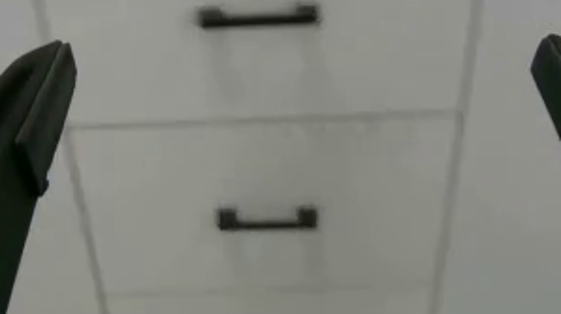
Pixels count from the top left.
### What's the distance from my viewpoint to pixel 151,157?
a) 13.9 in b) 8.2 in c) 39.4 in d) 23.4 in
d

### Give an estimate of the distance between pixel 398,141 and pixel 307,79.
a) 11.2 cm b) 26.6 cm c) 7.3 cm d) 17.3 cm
a

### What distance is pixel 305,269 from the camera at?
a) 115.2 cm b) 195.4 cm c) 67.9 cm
c

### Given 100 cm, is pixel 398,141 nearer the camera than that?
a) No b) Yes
b

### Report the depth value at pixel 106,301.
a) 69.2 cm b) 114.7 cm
a

